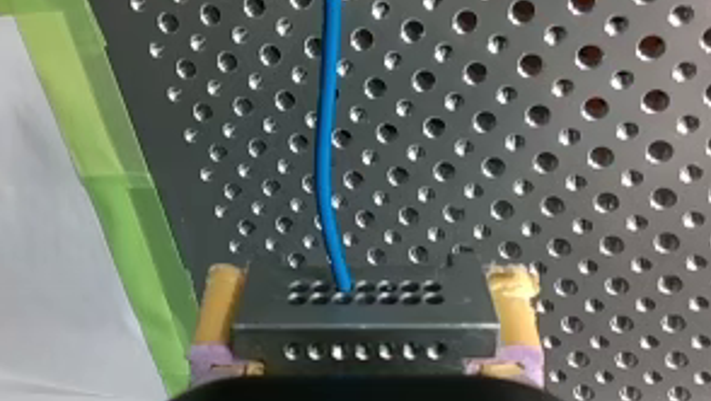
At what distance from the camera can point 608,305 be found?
30.8 cm

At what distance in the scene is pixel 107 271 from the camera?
1.279 ft

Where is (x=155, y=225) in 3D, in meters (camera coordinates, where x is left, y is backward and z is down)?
(0.098, -0.359, 0.012)

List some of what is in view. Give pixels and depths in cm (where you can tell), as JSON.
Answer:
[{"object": "perforated desk", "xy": [627, 119], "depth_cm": 26.4}, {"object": "connector", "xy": [363, 324]}]

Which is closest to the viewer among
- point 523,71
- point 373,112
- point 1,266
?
point 523,71

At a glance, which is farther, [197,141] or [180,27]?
[197,141]

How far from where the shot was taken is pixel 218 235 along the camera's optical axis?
0.35 meters

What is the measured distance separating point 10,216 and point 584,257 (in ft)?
0.97

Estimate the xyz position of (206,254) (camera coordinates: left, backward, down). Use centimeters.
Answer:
(7.3, -36.0, 2.7)

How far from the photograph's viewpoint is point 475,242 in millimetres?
311

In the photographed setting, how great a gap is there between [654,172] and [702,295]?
0.06 metres

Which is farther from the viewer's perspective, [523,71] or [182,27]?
[182,27]

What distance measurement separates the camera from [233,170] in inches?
12.87

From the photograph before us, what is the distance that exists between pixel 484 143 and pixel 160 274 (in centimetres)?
18.5

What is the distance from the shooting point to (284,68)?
0.961 ft

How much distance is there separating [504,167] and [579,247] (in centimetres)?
4.6

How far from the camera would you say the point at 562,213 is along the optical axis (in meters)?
0.29

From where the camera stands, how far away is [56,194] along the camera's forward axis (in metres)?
0.37
